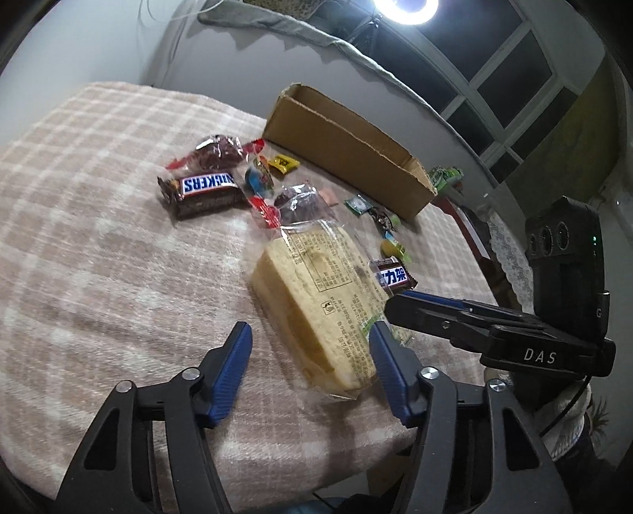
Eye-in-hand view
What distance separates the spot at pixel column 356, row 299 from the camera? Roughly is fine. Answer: 5 in
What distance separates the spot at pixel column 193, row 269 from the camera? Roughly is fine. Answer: 5 in
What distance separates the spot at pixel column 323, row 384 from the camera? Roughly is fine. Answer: 5 in
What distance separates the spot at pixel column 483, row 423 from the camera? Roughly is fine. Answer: 2 in
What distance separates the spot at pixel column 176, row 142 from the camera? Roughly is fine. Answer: 8 in
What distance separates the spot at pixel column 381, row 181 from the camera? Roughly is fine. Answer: 12 in
